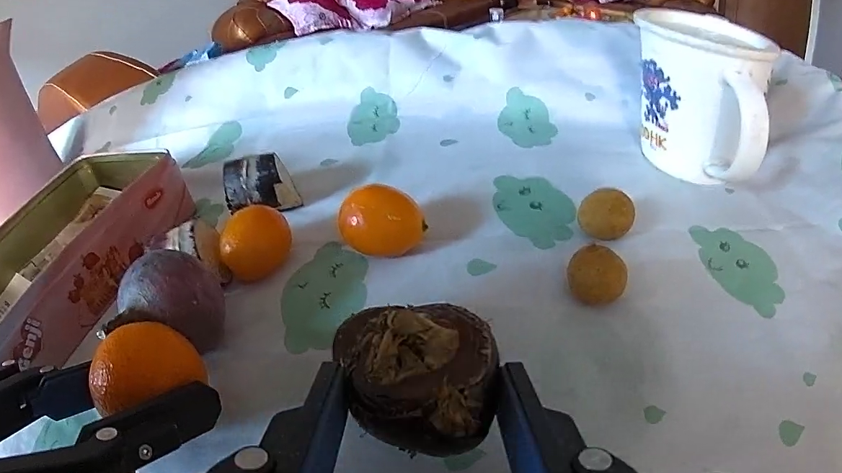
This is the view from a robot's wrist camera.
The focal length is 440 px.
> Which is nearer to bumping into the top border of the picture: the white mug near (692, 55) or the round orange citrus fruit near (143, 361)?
The white mug.
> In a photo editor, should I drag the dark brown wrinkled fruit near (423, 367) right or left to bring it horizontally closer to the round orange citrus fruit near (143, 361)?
Left.
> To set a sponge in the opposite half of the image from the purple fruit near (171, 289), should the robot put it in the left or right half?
Right.
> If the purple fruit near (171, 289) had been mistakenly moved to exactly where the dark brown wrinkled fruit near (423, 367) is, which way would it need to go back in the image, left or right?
Left.
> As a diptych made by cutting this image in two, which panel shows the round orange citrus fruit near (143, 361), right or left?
Left.
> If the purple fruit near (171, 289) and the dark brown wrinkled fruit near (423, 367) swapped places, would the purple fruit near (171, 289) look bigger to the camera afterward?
Yes.
